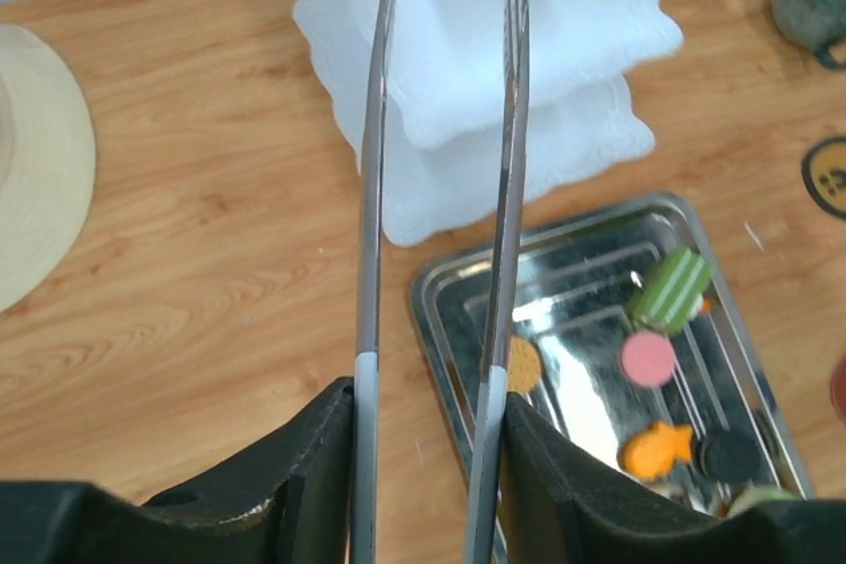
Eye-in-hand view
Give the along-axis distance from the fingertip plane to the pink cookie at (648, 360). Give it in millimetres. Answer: 205
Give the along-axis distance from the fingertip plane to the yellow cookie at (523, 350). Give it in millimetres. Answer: 207
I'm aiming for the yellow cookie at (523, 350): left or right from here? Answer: right
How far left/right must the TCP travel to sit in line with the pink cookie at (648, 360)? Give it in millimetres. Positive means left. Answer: -175
